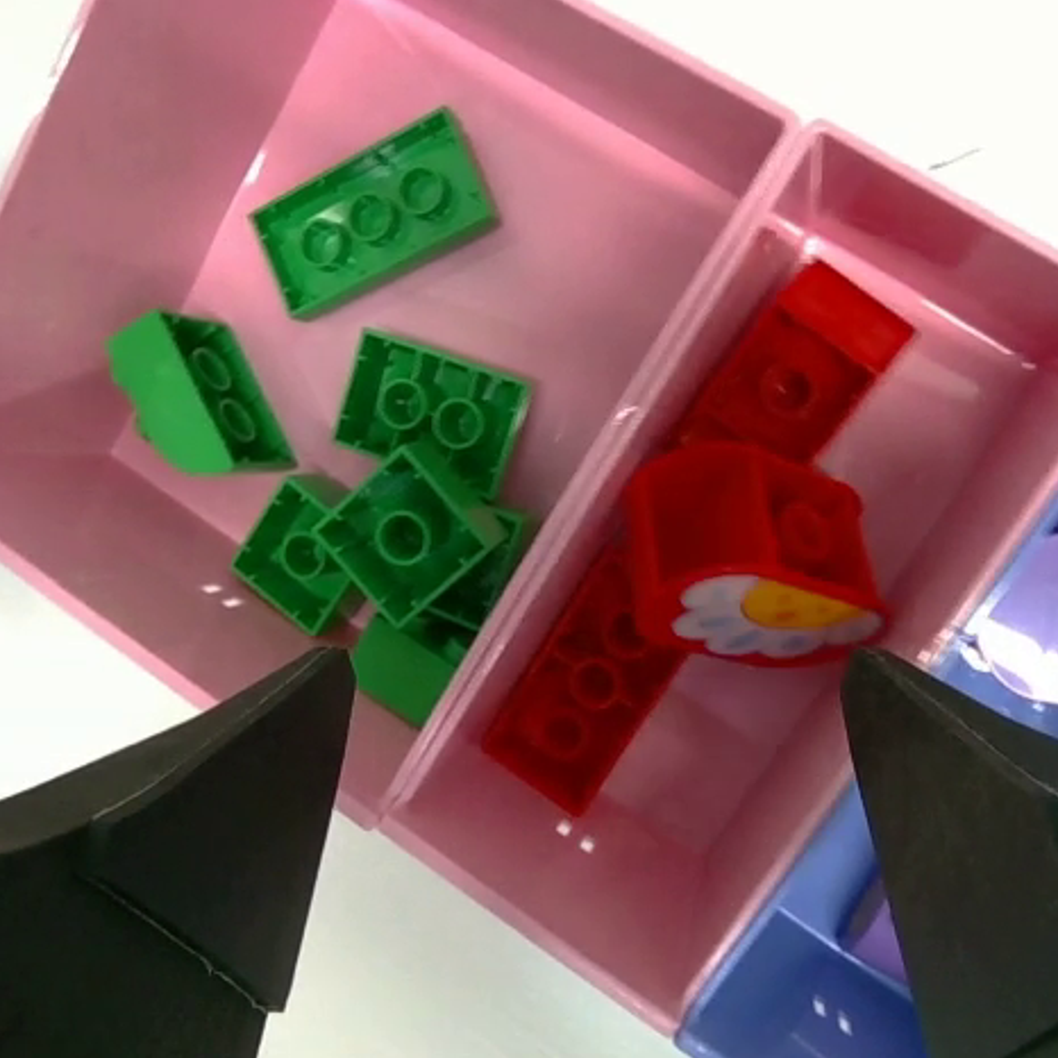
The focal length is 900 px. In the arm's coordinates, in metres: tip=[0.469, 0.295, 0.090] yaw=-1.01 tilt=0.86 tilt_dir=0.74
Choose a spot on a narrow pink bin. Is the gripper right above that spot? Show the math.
Narrow pink bin: pixel (1004, 346)
Going straight down, the gripper lands at: (639, 633)
Gap right in the picture ≈ 0.086 m
Gap up in the picture ≈ 0.069 m
Picture right, in the arm's axes = (cos(yaw), sin(yaw)) = (cos(-1.01), sin(-1.01)) = (0.532, -0.847)
Picture up, in the arm's axes = (-sin(yaw), cos(yaw)) = (0.847, 0.532)
Move = gap right · picture right + gap up · picture up = 0.086 · (0.532, -0.847) + 0.069 · (0.847, 0.532) = (0.104, -0.036) m
Target = tip + move = (0.469, 0.295) + (0.104, -0.036) = (0.573, 0.259) m
Distance to move = √(0.104² + (-0.036)²) = 0.110 m
Lined up (within 0.02 m)? 0.110 ≥ 0.02, so no
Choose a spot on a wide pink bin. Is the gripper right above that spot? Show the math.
Wide pink bin: pixel (210, 119)
Going straight down, the gripper lands at: (639, 633)
Gap right in the picture ≈ -0.118 m
Gap up in the picture ≈ 0.132 m
Picture right, in the arm's axes = (cos(yaw), sin(yaw)) = (cos(-1.01), sin(-1.01)) = (0.532, -0.847)
Picture up, in the arm's axes = (-sin(yaw), cos(yaw)) = (0.847, 0.532)
Move = gap right · picture right + gap up · picture up = -0.118 · (0.532, -0.847) + 0.132 · (0.847, 0.532) = (0.049, 0.170) m
Target = tip + move = (0.469, 0.295) + (0.049, 0.170) = (0.518, 0.465) m
Distance to move = √(0.049² + 0.170²) = 0.177 m
Lined up (within 0.02 m)? 0.177 ≥ 0.02, so no
